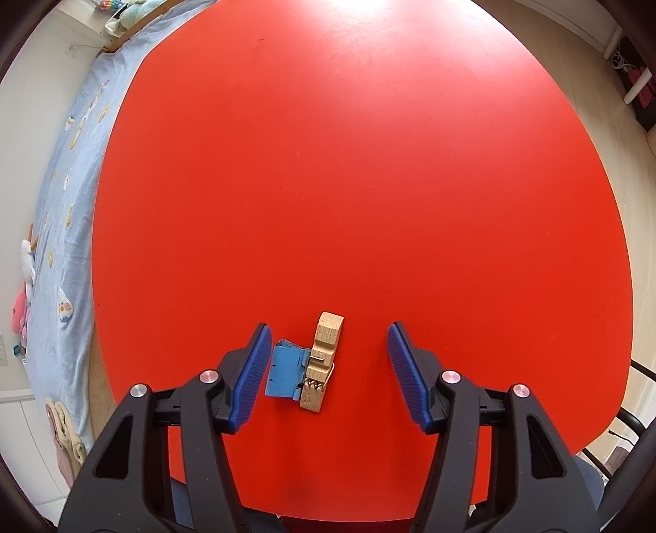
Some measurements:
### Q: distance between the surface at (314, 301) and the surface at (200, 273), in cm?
8.5 cm.

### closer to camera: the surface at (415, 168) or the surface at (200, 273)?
The surface at (415, 168).

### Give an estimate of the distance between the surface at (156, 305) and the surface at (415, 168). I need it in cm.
21.3 cm.

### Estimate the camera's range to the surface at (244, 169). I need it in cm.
15.7 cm.

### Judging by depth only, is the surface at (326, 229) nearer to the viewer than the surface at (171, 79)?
Yes.

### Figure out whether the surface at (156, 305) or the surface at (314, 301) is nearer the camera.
The surface at (314, 301).

